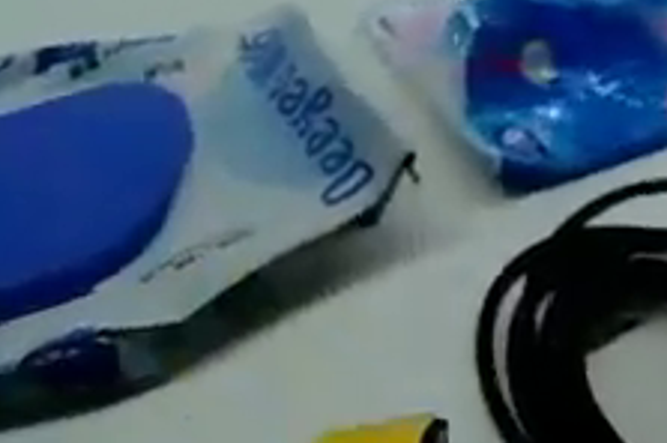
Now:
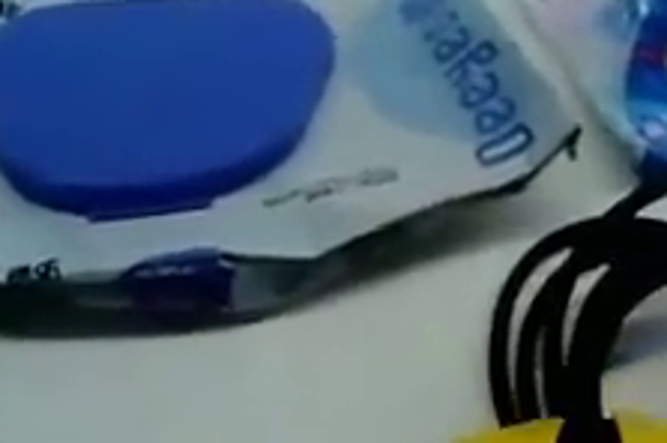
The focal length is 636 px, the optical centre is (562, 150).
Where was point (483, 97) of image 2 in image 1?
[325, 141]
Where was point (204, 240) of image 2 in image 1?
[84, 322]
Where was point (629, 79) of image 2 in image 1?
[472, 94]
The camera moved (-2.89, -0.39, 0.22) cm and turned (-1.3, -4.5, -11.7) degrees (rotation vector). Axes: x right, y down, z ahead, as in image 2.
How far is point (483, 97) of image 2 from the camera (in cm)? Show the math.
In image 1: (325, 141)
Lens distortion: too large to triangulate
Estimated depth: about 17.0 cm
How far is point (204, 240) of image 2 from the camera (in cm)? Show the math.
In image 1: (84, 322)
Lens distortion: too large to triangulate
Estimated depth: about 12.0 cm
